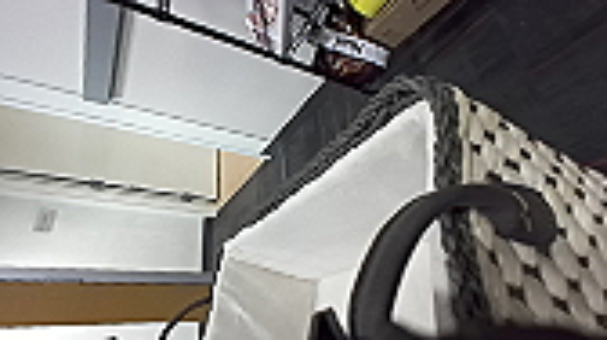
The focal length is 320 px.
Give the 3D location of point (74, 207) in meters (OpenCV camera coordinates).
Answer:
(-1.972, 0.314, 2.806)

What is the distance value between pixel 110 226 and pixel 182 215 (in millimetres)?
644

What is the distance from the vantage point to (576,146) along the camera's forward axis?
2.690ft

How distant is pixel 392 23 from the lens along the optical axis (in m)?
1.061

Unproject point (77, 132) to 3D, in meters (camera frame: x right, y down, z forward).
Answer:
(-1.769, -0.333, 2.560)

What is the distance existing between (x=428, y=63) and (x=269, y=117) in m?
1.039

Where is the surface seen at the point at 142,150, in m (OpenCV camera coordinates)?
(-1.359, -0.203, 2.817)

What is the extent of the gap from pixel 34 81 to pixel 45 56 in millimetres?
222

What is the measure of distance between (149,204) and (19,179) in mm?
1031

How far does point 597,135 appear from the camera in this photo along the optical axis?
78.4 cm

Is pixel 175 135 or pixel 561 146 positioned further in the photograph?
pixel 175 135

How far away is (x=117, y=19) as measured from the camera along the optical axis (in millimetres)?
1341

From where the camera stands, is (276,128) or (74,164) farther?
(74,164)

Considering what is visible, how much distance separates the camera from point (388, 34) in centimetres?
110.2

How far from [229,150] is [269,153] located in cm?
31.6

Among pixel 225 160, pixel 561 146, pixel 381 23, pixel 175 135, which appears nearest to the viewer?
pixel 561 146

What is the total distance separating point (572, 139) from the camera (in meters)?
0.829

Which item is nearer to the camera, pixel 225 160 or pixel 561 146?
pixel 561 146

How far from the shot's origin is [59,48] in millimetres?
1470

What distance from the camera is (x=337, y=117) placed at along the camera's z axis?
5.852ft

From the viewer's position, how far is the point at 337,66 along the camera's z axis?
1165 millimetres

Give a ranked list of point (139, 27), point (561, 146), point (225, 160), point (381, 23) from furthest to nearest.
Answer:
1. point (225, 160)
2. point (139, 27)
3. point (381, 23)
4. point (561, 146)

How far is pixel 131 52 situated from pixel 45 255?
2.085 metres
